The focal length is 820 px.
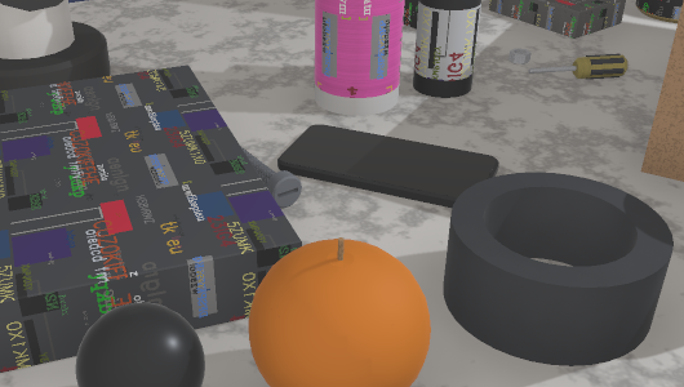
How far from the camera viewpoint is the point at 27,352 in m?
0.39

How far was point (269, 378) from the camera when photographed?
1.152 feet

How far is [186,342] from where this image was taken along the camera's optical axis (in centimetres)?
34.6

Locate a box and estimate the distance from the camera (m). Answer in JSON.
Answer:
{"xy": [556, 4], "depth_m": 0.811}

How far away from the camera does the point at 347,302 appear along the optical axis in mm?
334

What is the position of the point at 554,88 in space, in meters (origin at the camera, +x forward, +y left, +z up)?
(0.703, -0.176, 0.087)

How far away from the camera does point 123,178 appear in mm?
473

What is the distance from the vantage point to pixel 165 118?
1.785 feet

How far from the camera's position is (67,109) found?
0.56 meters

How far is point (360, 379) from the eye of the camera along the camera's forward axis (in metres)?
0.33

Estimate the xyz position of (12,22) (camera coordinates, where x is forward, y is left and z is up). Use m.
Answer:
(0.639, 0.261, 0.135)

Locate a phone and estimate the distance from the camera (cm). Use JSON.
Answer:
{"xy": [386, 164], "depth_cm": 56.6}
